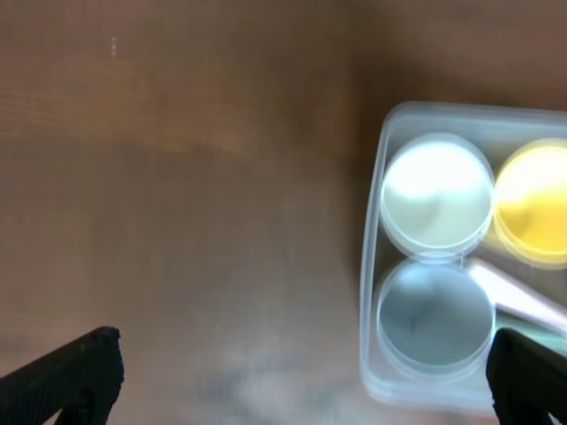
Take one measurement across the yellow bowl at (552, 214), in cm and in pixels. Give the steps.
Real span ≈ 8.5 cm
Edges: (551, 266), (556, 139)
Span in pixels = √((556 - 551)² + (266 - 139)²) = 127 px
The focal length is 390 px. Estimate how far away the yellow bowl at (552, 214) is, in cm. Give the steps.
Depth = focal length · real span / span in pixels = 390 · 8.5 / 127 = 26.1 cm
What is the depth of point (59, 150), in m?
0.359
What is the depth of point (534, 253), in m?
0.257
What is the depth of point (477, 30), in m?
0.352
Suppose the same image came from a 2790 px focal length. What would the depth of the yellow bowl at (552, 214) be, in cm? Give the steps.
Depth = focal length · real span / span in pixels = 2790 · 8.5 / 127 = 186.7 cm
